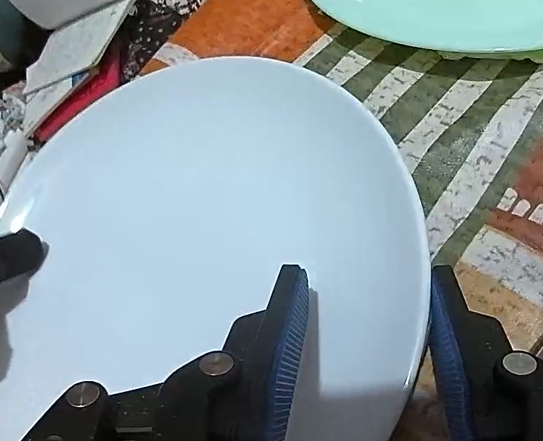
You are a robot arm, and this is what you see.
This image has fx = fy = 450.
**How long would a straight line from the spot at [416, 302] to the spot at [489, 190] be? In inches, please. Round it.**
2 inches

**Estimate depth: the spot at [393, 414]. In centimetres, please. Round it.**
10 centimetres

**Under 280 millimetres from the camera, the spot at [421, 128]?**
yes

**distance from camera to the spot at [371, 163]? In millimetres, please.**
133 millimetres

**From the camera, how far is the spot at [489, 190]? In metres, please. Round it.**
0.12 metres

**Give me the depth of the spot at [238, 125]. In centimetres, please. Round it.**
17 centimetres

